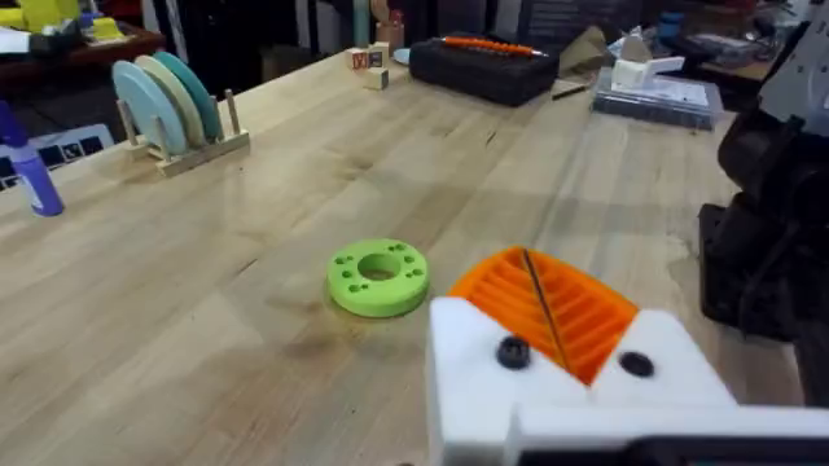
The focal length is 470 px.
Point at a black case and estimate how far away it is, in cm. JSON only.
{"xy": [505, 78], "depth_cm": 76.8}
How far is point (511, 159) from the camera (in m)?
0.639
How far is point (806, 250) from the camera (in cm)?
38.6
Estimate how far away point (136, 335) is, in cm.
36.2
